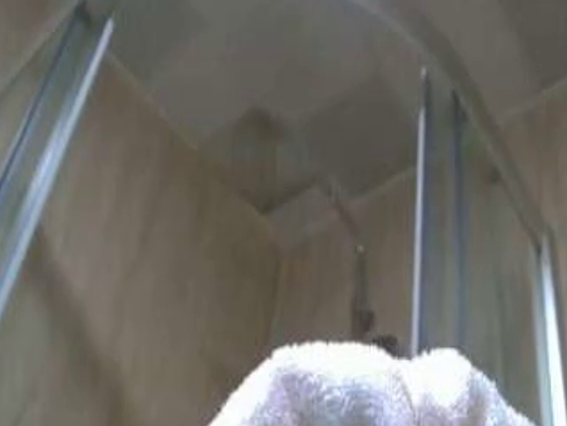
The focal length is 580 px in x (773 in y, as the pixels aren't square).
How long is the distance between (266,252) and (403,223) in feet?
1.701

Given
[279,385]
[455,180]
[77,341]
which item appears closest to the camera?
[279,385]

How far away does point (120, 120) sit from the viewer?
1671 millimetres

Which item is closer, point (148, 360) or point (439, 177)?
point (439, 177)

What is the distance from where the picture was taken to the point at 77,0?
3.696ft

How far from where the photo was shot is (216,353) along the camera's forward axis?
1.661 meters

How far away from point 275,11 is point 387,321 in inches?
25.35

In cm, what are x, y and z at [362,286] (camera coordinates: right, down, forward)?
(22.5, 15.4, 161.5)

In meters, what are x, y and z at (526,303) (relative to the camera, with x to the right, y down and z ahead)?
(0.515, 0.141, 1.159)

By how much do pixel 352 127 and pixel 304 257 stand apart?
1.338 ft

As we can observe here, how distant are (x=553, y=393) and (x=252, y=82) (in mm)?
971

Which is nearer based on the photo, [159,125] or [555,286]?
[555,286]

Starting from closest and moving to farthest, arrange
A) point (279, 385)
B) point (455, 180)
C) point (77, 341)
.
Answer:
1. point (279, 385)
2. point (455, 180)
3. point (77, 341)

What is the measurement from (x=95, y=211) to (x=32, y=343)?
0.307 m

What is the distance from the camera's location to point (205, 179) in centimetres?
181.5

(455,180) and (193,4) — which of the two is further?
(193,4)

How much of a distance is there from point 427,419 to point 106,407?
1.303m

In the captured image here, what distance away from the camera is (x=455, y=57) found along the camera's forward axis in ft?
3.518

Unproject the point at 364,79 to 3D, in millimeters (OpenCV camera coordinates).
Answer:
(214, -258, 1516)

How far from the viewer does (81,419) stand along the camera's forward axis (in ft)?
4.403

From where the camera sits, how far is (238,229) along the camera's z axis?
6.114 feet

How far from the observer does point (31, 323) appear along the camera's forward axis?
1338 mm

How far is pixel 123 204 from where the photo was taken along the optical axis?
1.601m
